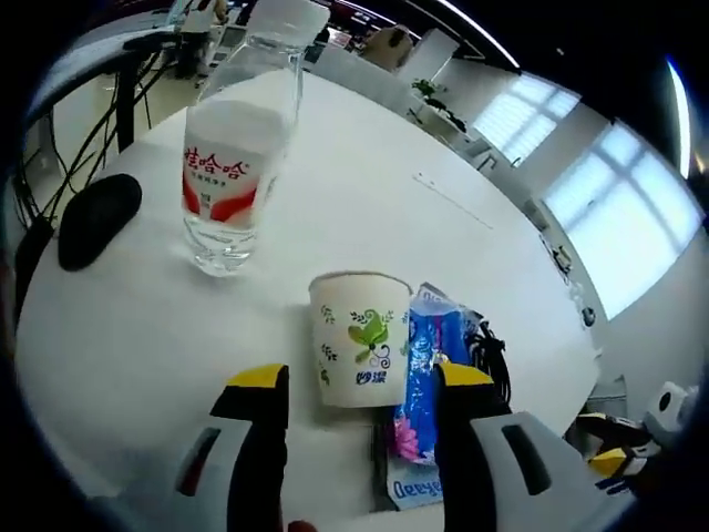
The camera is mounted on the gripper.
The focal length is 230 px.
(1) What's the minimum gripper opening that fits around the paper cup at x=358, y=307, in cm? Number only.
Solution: 5.6
